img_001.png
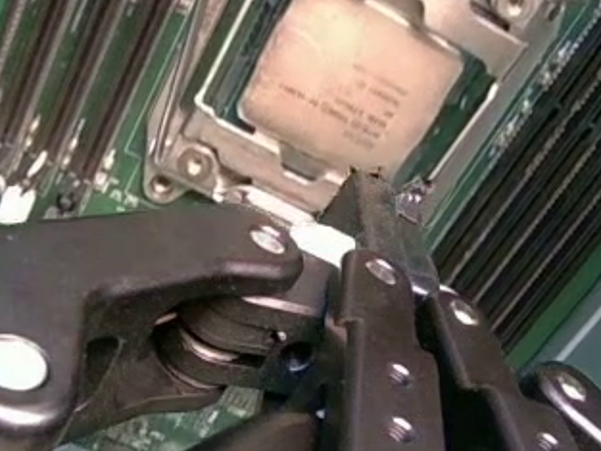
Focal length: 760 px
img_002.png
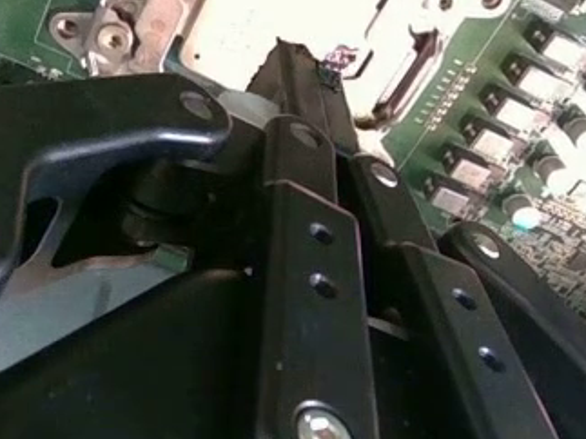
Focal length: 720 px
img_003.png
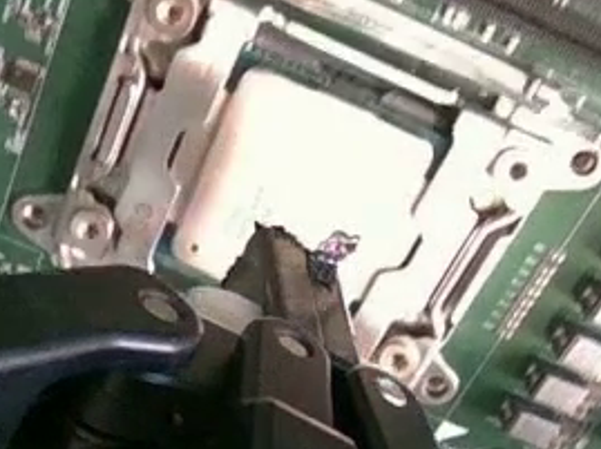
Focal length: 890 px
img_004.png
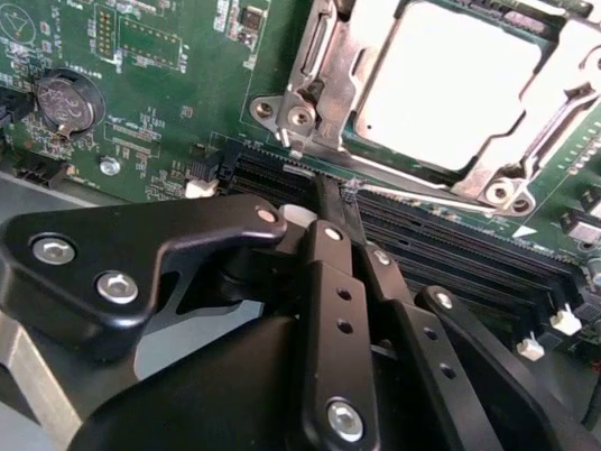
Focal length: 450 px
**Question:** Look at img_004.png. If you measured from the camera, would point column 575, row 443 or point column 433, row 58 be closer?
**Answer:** Point column 575, row 443.

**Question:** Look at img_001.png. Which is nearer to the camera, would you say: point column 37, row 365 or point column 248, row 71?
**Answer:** That's point column 37, row 365.

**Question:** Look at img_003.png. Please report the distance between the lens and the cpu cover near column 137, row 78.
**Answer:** Looks like 16.6 cm.

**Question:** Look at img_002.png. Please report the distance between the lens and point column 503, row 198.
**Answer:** Close to 21.7 cm.

